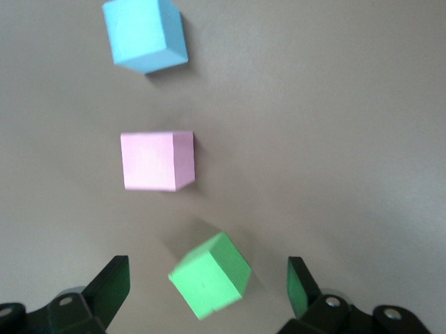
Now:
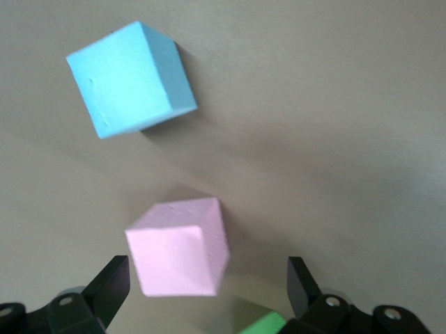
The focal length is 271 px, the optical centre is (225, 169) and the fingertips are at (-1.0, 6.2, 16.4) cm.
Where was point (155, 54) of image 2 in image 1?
[162, 12]
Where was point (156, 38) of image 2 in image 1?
[166, 4]
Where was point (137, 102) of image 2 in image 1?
[144, 40]
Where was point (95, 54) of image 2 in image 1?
[122, 5]
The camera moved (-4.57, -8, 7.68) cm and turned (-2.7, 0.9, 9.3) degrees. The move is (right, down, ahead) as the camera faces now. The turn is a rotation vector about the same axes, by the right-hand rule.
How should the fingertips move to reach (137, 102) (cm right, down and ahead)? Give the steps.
Match in image 1: (144, 40)
Lens distortion: small
Corrected for the turn = (144, 40) rotated by (2.7, -0.9, -9.3) degrees = (116, 39)
Shift in y = 39 − 102 = -63 px
Pixels from centre = 39 − 169 = -130 px
Depth = (focal length × move down − pixels from centre × move ahead) / shift = (271 × (-8) − (-130) × 7.68) / (-63) = (-2168 − (-998.4)) / (-63) = -1169.6 / (-63) = 18.6 cm
Right of the camera = (x − centre x) × depth / focal length = (137 − 225) × 18.6 / 271 = -6.0 cm
Down from the camera = (y − centre y) × depth / focal length = (102 − 169) × 18.6 / 271 = -4.6 cm
From the fingertips = (right, down, depth) − fingertips = (-6.0, -4.6, 18.6) − (-1.0, 6.2, 16.4) = (-5.0, -10.8, 2.2) cm
Is that point where the fingertips would close? no
